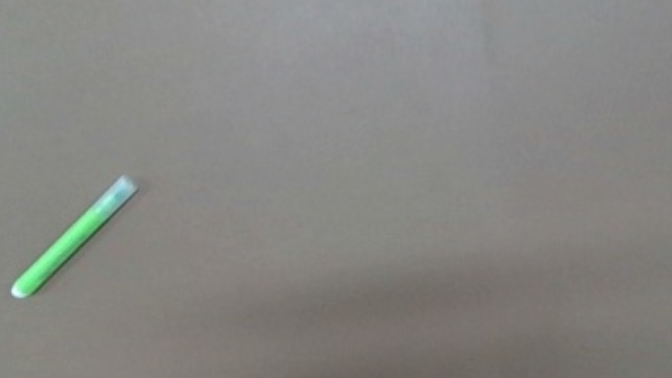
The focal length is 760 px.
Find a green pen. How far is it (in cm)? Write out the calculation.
Location: (124, 189)
Edges: (17, 296), (132, 181)
Span in pixels = sqrt((132 - 17)**2 + (296 - 181)**2) = 163 px
True span ~ 13.6 cm
Depth = focal length * true span / span in pixels = 760 * 13.6 / 163 = 63.4 cm
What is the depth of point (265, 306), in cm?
59.8
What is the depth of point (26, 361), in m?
0.622
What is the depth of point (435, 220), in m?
0.579
